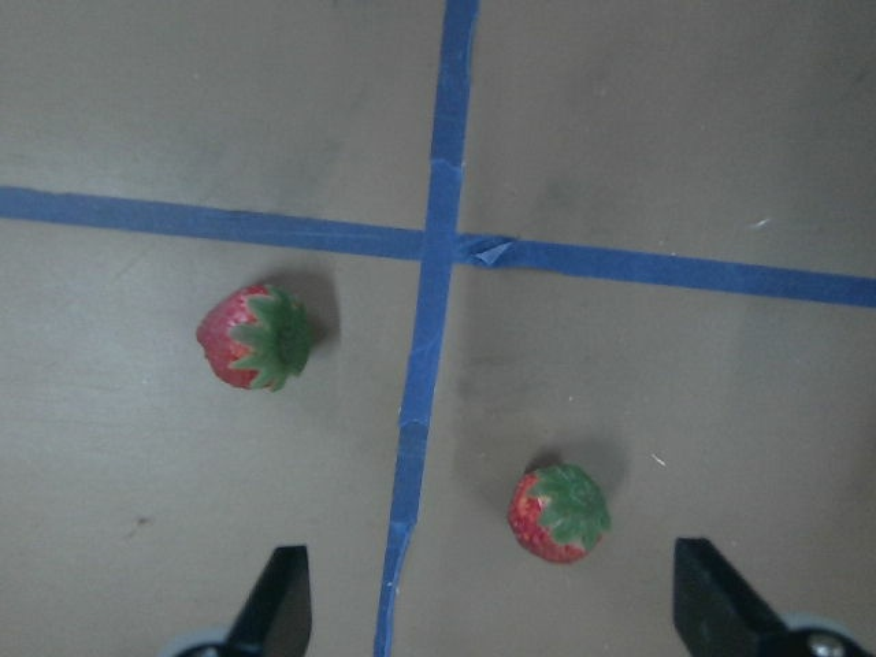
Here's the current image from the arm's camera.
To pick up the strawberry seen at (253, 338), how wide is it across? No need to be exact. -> Around 3 cm
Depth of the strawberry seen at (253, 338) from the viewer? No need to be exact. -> Around 18 cm
